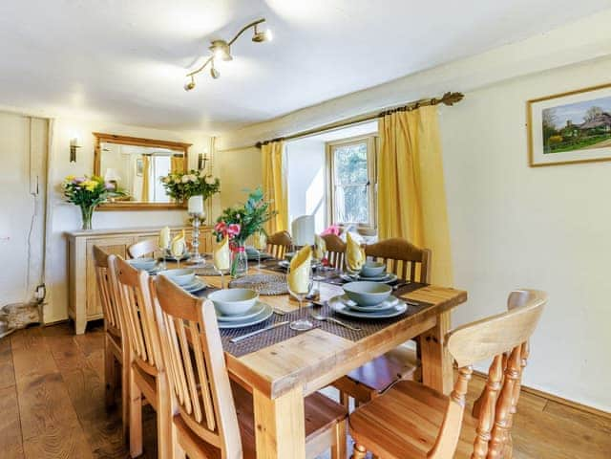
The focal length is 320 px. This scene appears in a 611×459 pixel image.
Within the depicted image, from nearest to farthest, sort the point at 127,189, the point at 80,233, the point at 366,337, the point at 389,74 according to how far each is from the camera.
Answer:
the point at 366,337 < the point at 389,74 < the point at 80,233 < the point at 127,189

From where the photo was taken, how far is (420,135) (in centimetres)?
231

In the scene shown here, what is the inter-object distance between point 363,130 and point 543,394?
2.52 metres

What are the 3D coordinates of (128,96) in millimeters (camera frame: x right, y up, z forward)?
(-1483, 1115, 2670)

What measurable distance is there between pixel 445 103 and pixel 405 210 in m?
0.78

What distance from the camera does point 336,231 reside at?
3.15 meters

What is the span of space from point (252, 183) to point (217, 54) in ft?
6.72

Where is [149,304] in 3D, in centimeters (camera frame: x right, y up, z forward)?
(-56, -27, 115)

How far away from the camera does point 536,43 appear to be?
184 cm

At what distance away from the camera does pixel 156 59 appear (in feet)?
6.72

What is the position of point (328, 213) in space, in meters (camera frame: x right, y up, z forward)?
(0.28, 0.19, 3.76)

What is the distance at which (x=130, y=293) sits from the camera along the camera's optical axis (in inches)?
51.9

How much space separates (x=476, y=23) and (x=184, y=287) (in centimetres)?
203

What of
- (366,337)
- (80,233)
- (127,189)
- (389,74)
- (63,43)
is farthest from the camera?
(127,189)

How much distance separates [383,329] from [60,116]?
147 inches

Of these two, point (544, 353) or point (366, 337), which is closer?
point (366, 337)

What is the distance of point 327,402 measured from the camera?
1166 millimetres

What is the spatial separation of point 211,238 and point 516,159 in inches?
122

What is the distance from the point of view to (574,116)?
5.85 ft

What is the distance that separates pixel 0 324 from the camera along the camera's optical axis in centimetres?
295

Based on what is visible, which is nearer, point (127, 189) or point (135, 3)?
point (135, 3)

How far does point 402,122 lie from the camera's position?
2.39 m
